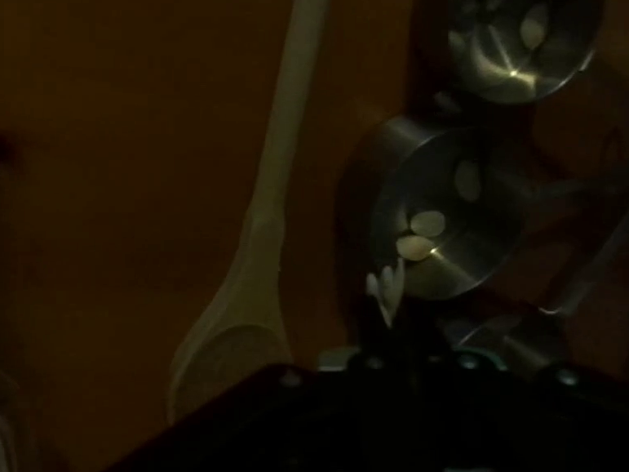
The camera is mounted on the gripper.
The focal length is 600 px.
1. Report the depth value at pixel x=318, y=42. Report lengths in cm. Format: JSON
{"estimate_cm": 22.2}
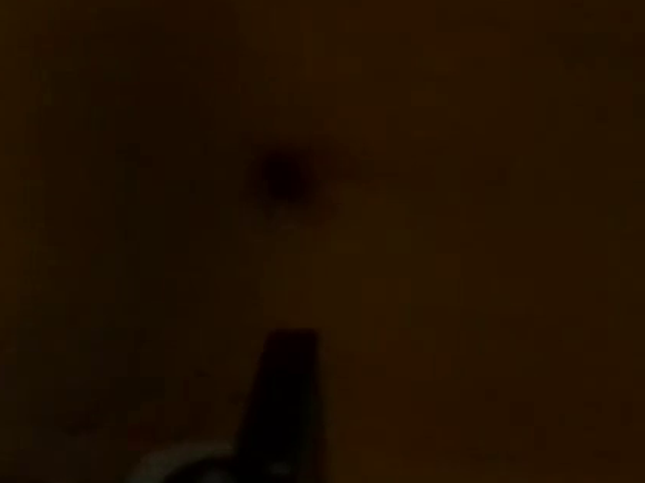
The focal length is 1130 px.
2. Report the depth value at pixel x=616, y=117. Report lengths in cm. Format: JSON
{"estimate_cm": 18.1}
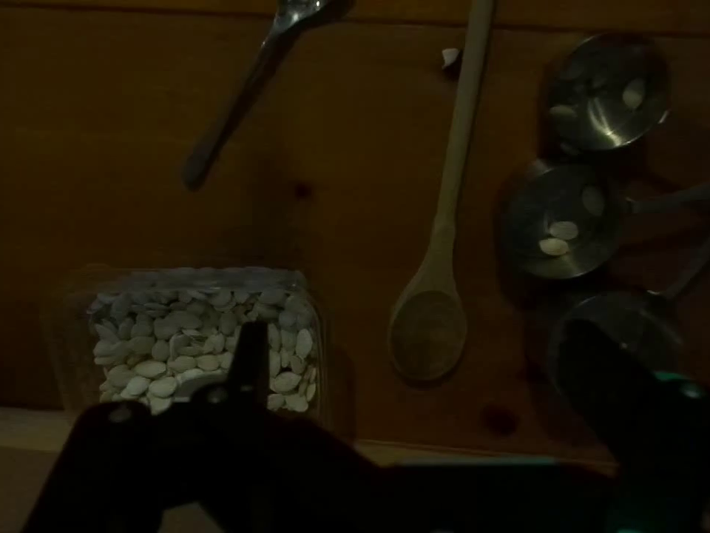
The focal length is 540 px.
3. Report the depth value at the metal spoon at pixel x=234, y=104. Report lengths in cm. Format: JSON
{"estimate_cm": 34.3}
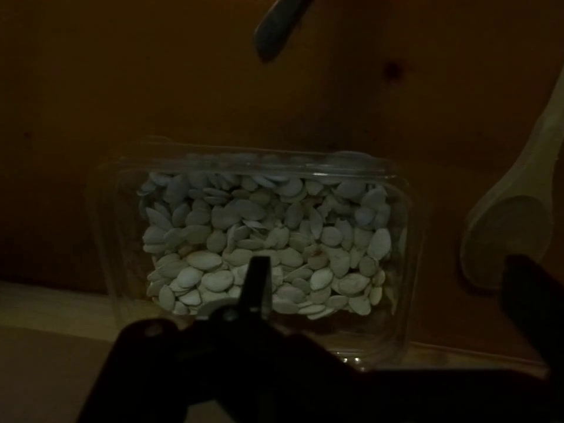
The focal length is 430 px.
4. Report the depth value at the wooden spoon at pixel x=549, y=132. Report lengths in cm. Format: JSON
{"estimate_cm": 24.2}
